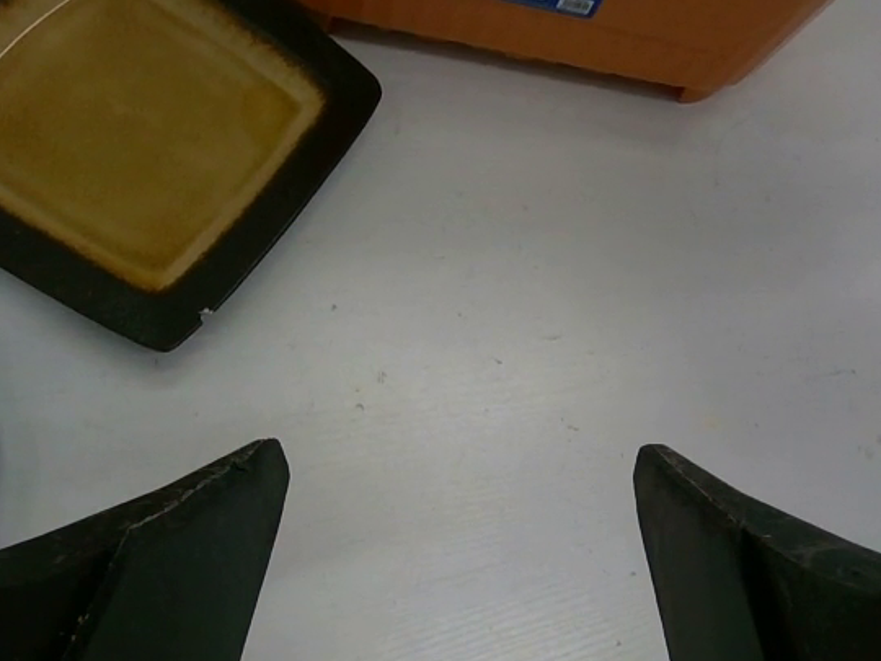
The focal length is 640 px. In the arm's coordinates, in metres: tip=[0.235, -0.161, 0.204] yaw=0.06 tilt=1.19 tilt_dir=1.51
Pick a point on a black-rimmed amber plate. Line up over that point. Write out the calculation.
Black-rimmed amber plate: at (157, 126)
Going straight down, the gripper lands at: (362, 518)
Gap right in the picture ~ -0.119 m
Gap up in the picture ~ 0.196 m
Picture right, in the arm's axes = (cos(yaw), sin(yaw)) = (cos(0.06), sin(0.06)) = (0.998, 0.060)
Picture up, in the arm's axes = (-sin(yaw), cos(yaw)) = (-0.060, 0.998)
Move = gap right * picture right + gap up * picture up = -0.119 * (0.998, 0.060) + 0.196 * (-0.060, 0.998) = (-0.131, 0.188) m
Goal = tip + move = (0.235, -0.161) + (-0.131, 0.188) = (0.104, 0.027) m
Length of the move = sqrt((-0.131)**2 + 0.188**2) = 0.229 m
Lined up before moving (within 0.02 m)? 0.229 >= 0.02, so no
